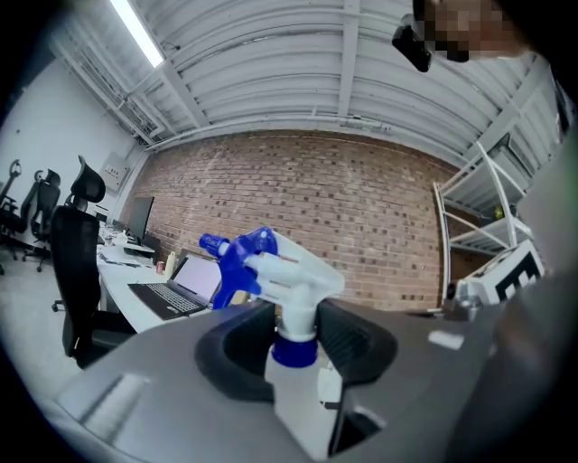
What depth would a depth sensor at the camera report for pixel [197, 184]? Roughly is fine.
Around 1240 mm
is pixel [345, 256] behind pixel [403, 162] depth-wise
No
Is it more than 500 mm from the camera to pixel [367, 230]?
Yes
How far is pixel [340, 137] from me, looking through this camera? Roughly is fine.
Around 1199 mm
Straight-line distance, pixel [367, 230] to pixel [345, 256]? Roughly is fine.
Around 258 mm
Tell me the distance from the camera to pixel [289, 215]. Roughly is fine.
Around 1012 mm
